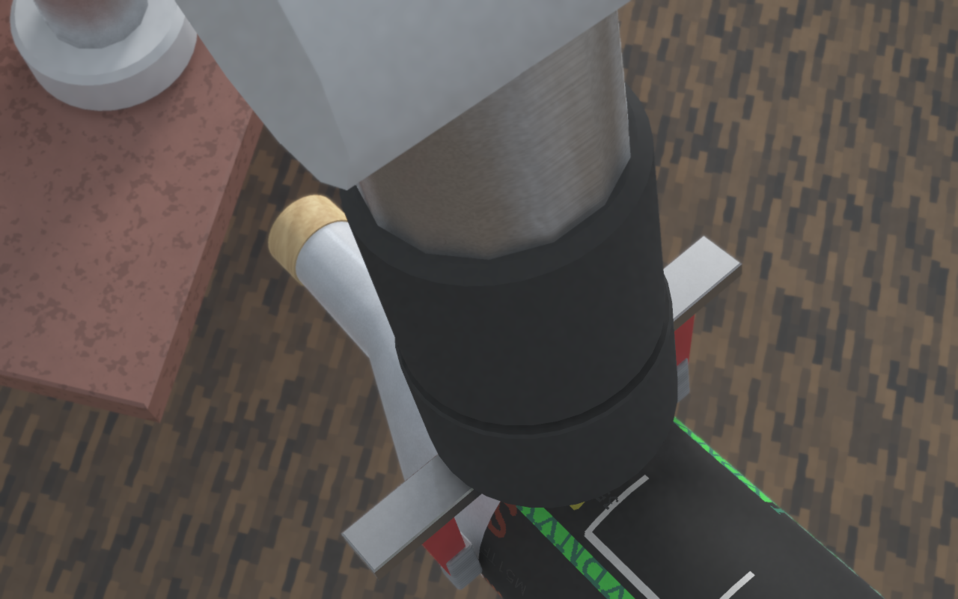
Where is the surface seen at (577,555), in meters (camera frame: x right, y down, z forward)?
(0.027, 0.069, 0.337)

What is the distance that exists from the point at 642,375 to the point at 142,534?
1115 mm

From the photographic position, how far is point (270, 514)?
1.31 m

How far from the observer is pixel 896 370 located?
1.37 meters

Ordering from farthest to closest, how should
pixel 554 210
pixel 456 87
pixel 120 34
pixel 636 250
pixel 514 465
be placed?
pixel 120 34 > pixel 514 465 > pixel 636 250 > pixel 554 210 > pixel 456 87

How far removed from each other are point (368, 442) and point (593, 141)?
114.0 centimetres

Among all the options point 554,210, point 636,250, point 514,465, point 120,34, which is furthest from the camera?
point 120,34

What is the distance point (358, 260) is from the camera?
0.43 metres

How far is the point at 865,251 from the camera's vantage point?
1.42 meters

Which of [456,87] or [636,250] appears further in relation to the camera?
[636,250]

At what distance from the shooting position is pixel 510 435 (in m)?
0.28

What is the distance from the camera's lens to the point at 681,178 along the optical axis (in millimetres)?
1456

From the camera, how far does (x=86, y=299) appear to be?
2.172ft

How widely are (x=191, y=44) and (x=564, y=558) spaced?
1.534 ft

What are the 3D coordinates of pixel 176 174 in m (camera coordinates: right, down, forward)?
(-0.168, -0.069, 0.689)

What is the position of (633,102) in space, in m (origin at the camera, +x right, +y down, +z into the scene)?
(0.032, -0.041, 0.256)

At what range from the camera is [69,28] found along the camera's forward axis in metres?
0.66

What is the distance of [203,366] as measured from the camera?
137.5cm

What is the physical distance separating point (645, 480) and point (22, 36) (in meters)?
0.49

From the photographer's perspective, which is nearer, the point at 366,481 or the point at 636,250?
the point at 636,250

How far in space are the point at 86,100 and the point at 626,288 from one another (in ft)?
1.68

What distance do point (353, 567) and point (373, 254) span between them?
108.9cm

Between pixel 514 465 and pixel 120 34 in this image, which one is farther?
pixel 120 34
